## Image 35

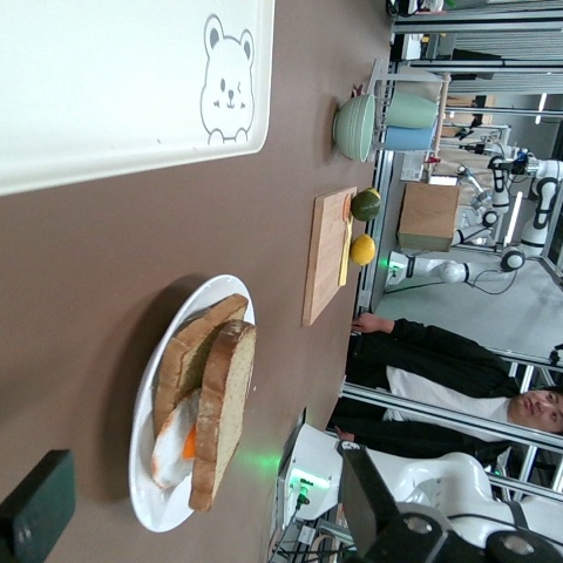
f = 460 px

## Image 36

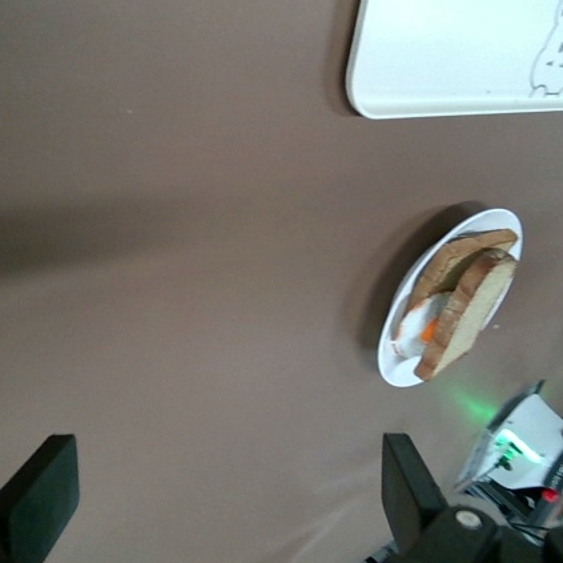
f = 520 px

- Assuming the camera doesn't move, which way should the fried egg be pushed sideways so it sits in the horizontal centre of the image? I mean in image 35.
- right
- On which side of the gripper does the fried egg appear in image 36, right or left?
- right
